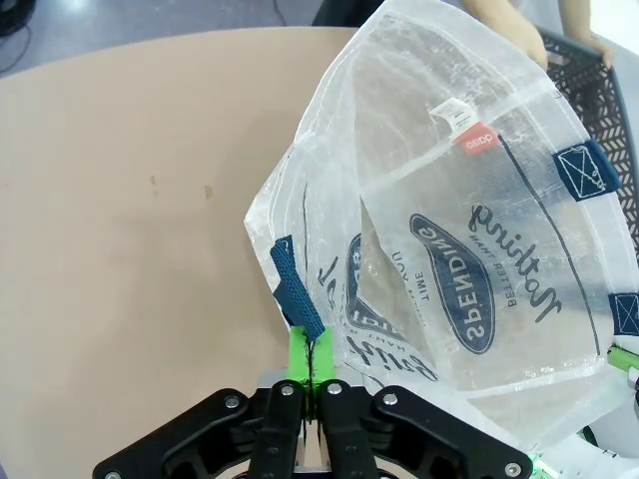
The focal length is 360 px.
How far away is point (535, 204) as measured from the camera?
0.216m

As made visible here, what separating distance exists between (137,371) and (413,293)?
0.292 meters

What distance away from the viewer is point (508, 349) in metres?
0.287

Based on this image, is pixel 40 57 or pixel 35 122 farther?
pixel 40 57

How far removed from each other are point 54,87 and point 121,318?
0.915 ft

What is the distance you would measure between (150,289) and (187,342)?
0.065 m

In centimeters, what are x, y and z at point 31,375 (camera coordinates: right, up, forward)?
(-32.3, -14.8, 29.7)

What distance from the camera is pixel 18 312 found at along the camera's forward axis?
29.8 cm

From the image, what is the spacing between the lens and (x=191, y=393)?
34.1 centimetres

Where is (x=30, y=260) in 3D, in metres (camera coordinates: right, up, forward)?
(-0.313, -0.018, 0.305)

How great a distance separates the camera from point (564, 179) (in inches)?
7.34

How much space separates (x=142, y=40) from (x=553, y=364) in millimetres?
1582

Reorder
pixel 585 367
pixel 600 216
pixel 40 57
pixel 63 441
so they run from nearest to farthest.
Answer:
pixel 600 216
pixel 585 367
pixel 63 441
pixel 40 57

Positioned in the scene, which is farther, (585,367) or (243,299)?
(243,299)

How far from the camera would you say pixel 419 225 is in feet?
1.012

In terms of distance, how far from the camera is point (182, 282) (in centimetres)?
34.4

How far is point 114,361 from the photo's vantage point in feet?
1.061

